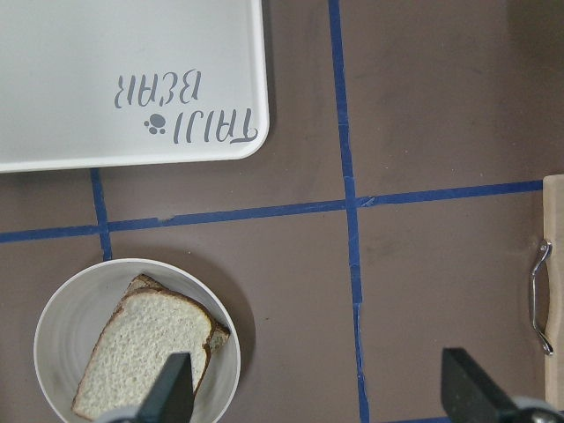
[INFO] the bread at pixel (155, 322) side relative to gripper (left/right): left
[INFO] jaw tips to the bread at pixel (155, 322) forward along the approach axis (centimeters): 22.1
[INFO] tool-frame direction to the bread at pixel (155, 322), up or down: down
